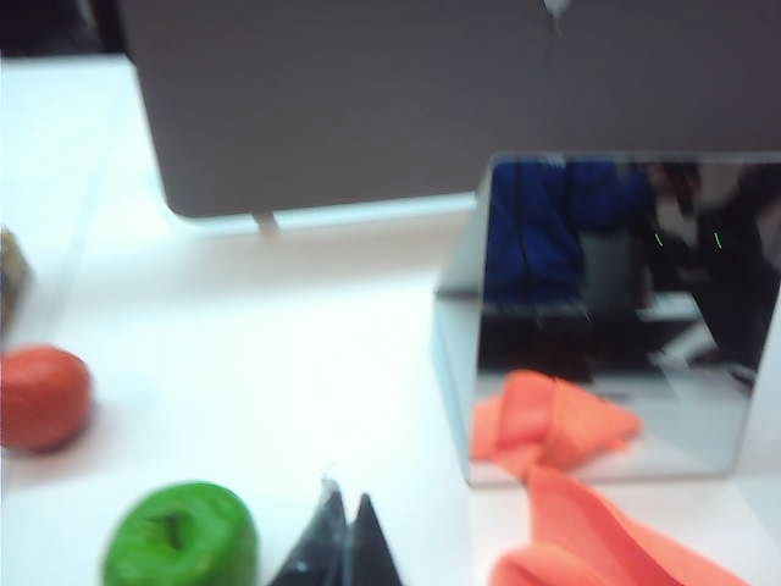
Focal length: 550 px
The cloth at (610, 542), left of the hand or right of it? right
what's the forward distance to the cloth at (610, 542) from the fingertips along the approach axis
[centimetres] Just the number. 16.1
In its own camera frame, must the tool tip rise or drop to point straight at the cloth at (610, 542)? down
